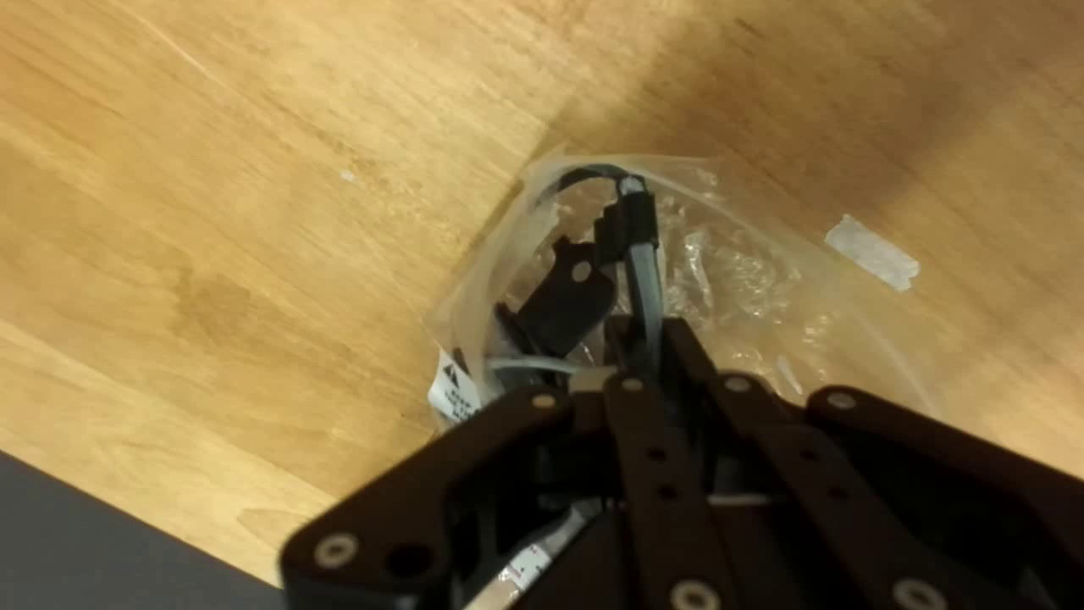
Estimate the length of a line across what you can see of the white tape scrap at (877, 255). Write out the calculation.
Actual size ≈ 3.9 cm
Edge pixels: (834, 227), (912, 278)
Size in pixels = √((912 − 834)² + (278 − 227)²) = 93 px
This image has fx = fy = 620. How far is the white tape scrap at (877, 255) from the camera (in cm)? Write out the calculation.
Distance = focal length × actual size / size in pixels = 620 × 3.9 / 93 = 26.0 cm
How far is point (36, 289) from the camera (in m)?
0.28
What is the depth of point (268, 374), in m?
0.28
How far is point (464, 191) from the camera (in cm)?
24.7
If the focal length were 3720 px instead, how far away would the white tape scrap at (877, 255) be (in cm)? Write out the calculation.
Distance = focal length × actual size / size in pixels = 3720 × 3.9 / 93 = 156.0 cm
